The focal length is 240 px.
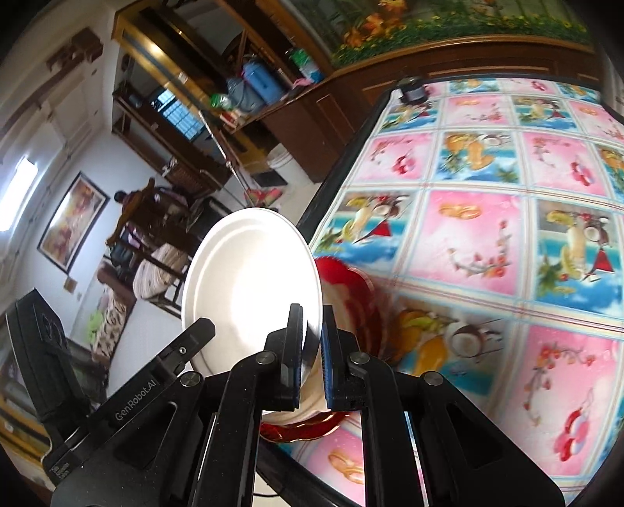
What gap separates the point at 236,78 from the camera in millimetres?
1337

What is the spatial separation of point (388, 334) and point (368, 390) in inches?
6.73

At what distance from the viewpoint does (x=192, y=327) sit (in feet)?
0.508

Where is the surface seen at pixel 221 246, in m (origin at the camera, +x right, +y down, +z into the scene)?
(-0.065, -0.007, 0.170)

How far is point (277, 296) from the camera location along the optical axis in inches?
6.19

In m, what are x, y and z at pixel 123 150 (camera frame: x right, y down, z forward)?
(-3.581, -2.025, 3.285)

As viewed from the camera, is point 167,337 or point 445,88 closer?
point 445,88

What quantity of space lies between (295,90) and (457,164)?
1.336m

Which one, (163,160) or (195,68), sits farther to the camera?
(163,160)

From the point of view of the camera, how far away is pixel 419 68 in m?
0.833

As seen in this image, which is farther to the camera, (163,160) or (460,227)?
(163,160)

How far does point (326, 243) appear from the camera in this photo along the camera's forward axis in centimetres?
34.3

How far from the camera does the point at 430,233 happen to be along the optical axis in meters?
0.251

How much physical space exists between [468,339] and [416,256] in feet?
0.359

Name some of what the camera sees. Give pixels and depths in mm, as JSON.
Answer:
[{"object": "table", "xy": [488, 234], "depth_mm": 204}, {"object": "white plate", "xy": [250, 285], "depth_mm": 171}]

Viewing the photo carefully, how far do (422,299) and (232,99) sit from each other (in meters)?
1.834

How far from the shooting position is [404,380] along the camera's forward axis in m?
0.071

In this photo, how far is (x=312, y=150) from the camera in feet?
5.154
